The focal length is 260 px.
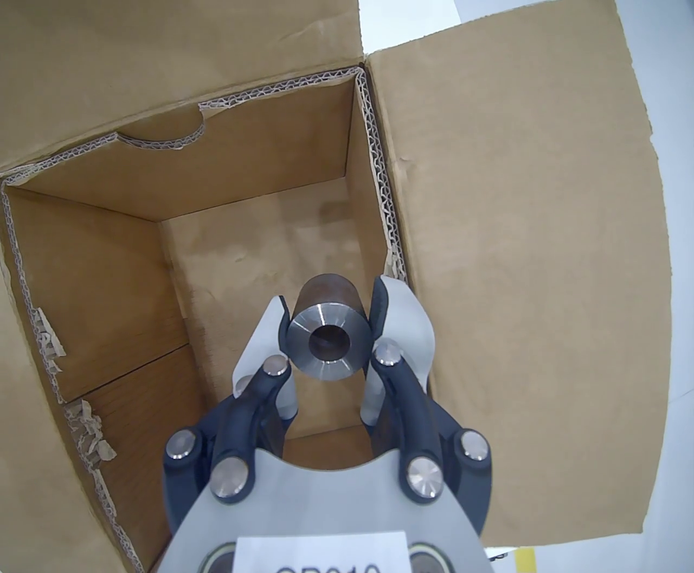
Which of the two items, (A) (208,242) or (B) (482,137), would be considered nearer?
(B) (482,137)

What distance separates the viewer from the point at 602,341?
121mm

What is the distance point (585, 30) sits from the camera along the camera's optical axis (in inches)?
4.08

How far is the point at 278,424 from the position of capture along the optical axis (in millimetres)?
91

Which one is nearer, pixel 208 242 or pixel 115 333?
pixel 115 333

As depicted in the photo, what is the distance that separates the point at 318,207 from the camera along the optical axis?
29.1cm

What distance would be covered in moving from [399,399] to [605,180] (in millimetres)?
137

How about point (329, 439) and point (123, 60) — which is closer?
point (123, 60)

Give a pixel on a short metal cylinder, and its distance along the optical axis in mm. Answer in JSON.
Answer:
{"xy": [328, 333], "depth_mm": 110}

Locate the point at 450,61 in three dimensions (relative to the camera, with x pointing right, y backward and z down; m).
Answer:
(0.053, -0.118, -0.109)

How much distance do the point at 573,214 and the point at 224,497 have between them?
0.170 m

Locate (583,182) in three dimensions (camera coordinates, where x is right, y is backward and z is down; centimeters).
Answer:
(11.2, -11.3, -5.0)

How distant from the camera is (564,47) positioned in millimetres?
107

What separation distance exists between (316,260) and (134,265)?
0.177m

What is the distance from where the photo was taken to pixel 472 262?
0.130m

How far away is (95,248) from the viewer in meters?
0.206

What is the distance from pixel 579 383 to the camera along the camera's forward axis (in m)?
0.127
